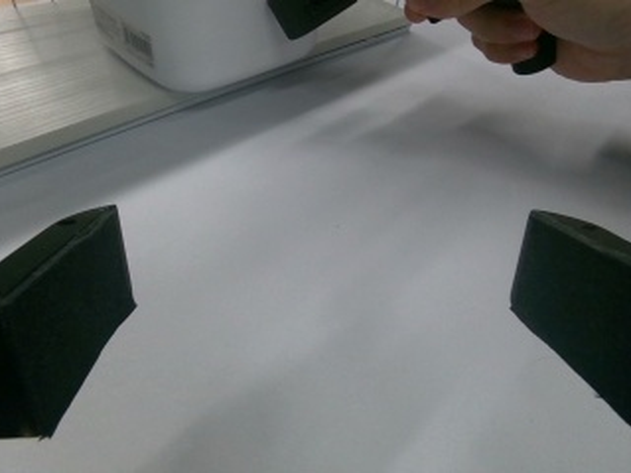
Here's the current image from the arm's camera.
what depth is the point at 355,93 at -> Somewhere near 29 cm.
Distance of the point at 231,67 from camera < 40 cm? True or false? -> true
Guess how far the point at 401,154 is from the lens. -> I'd say 25 cm.
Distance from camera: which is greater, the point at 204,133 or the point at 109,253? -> The point at 204,133 lies farther out.
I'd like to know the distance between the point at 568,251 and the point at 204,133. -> Best guess: 20 cm.
